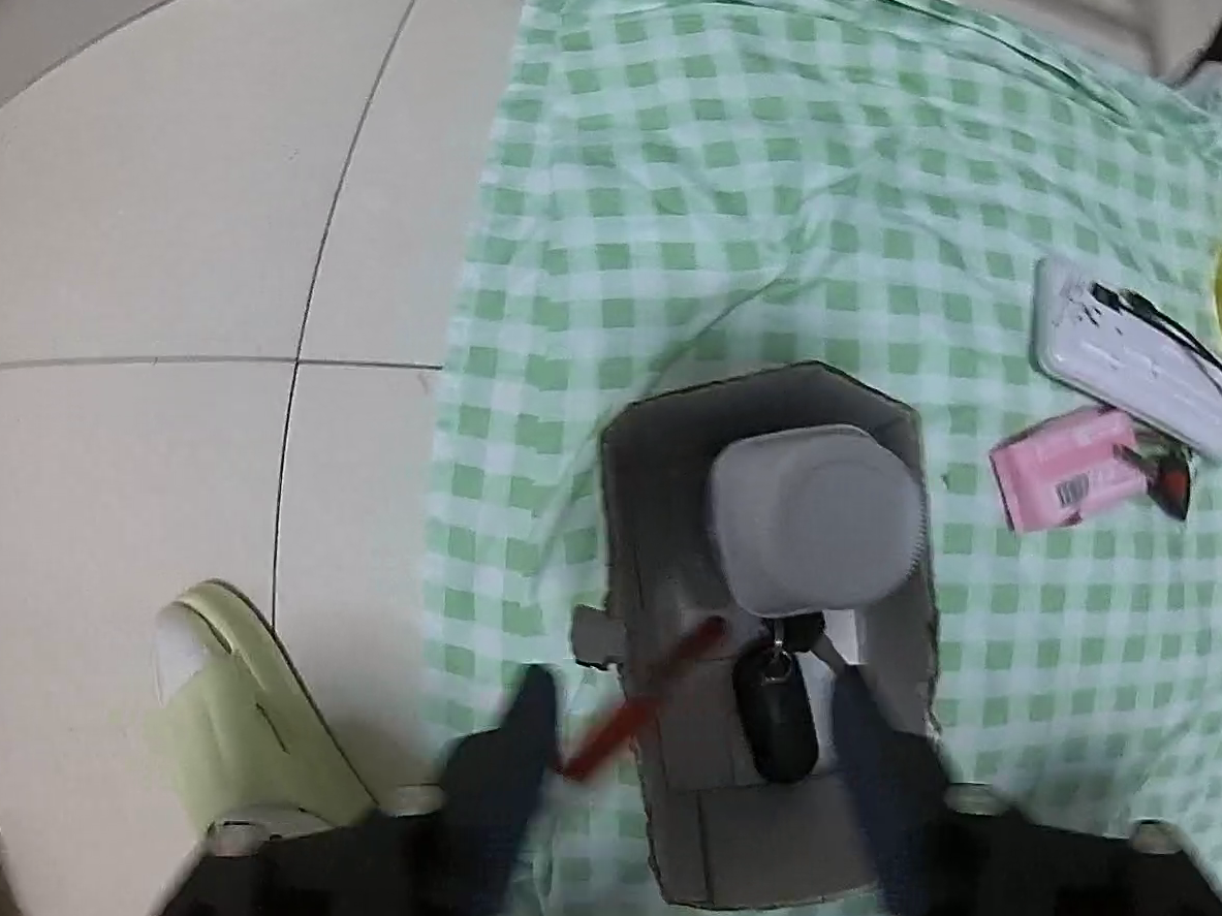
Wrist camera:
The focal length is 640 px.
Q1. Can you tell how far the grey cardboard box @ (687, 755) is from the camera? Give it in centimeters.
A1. Around 28.2 centimeters.

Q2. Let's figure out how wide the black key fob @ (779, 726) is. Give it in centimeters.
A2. Roughly 3.2 centimeters.

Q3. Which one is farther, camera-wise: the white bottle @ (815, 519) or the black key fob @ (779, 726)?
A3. The black key fob is further away.

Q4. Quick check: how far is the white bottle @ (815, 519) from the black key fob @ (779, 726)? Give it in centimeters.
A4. ~15.7 centimeters

